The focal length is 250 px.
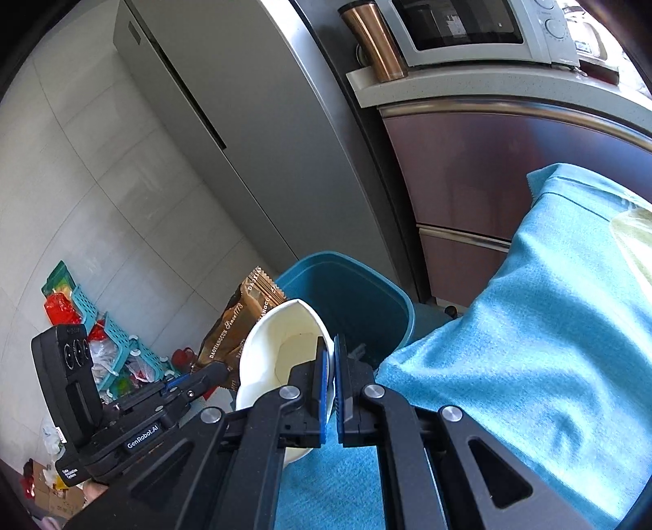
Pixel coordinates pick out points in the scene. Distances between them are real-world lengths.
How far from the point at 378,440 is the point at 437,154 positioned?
1.704 feet

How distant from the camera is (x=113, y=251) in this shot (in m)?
0.86

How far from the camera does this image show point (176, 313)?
3.884 ft

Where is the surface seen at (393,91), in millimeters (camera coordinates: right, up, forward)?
(125, 363, 363)

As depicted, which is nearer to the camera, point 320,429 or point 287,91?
point 320,429

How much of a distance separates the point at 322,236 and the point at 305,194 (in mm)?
177

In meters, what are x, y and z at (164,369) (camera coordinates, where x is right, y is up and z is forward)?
(-0.848, -0.450, 1.042)

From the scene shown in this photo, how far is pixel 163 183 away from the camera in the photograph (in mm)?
953

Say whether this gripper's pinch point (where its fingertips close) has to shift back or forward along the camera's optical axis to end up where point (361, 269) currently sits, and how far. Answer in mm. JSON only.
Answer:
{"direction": "forward", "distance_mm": 143}

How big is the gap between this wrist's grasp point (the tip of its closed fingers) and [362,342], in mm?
279

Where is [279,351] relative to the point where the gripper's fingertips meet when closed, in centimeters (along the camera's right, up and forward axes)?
(-3.0, -0.5, 1.6)

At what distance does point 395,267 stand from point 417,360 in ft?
1.97

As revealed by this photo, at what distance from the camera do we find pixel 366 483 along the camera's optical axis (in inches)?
3.66

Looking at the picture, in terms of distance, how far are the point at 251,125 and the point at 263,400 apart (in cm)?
68.4

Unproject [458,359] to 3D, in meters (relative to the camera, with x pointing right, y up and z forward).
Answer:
(0.068, -0.040, 0.114)

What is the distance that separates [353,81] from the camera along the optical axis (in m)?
0.39

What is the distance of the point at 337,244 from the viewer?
2.606 feet

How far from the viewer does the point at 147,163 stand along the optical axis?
86.0 centimetres

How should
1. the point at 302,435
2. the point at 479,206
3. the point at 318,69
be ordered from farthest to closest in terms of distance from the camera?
the point at 479,206 > the point at 318,69 > the point at 302,435

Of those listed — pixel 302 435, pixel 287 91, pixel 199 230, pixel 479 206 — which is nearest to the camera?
pixel 302 435

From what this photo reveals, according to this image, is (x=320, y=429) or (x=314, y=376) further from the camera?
(x=314, y=376)

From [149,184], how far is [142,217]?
0.530 ft

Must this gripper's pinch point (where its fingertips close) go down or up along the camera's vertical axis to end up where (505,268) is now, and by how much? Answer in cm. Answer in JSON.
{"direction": "up", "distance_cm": 4.5}

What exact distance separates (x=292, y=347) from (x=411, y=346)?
0.238 ft

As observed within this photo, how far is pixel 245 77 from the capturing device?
40.7 centimetres

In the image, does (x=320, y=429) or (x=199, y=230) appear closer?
(x=320, y=429)

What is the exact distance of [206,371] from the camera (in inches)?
6.98
